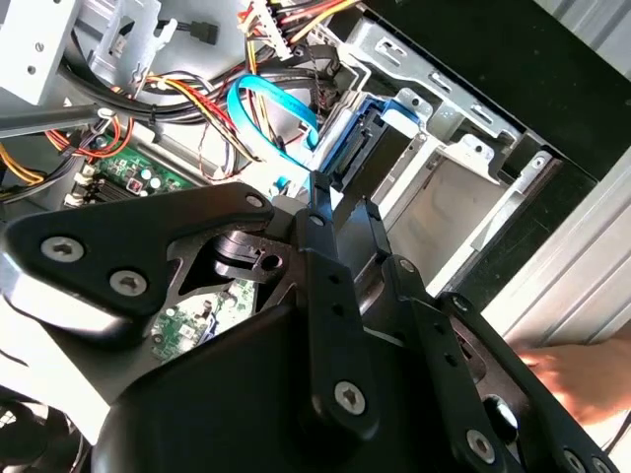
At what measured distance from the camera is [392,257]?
129mm

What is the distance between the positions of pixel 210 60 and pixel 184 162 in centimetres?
8.3

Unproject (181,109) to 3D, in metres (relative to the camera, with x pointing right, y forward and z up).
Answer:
(-0.092, 0.269, 0.086)

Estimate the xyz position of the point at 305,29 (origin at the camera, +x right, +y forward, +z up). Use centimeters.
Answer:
(-0.3, 14.5, 7.7)

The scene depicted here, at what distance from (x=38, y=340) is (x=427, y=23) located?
0.493 feet

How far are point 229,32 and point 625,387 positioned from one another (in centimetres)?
46.7

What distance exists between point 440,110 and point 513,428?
127mm

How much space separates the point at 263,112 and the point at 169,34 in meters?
0.078

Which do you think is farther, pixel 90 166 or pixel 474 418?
pixel 90 166

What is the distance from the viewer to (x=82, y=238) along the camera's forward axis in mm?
72

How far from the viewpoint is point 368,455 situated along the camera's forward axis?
0.209ft

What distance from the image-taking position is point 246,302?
0.361 meters

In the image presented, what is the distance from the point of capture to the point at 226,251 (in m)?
0.106

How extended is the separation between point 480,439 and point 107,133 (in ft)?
1.073

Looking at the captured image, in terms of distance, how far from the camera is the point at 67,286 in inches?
2.47

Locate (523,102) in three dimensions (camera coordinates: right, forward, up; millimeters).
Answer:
(82, 151, 52)

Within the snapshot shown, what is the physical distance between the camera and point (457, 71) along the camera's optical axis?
14.7 centimetres

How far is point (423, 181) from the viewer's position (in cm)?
33.3

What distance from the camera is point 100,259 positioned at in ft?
0.228

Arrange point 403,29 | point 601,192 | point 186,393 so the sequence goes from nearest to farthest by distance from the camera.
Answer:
point 186,393, point 403,29, point 601,192

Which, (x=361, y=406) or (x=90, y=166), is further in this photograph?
(x=90, y=166)

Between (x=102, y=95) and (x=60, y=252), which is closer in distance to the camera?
(x=60, y=252)

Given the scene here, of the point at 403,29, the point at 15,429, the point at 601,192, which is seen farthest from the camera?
the point at 601,192
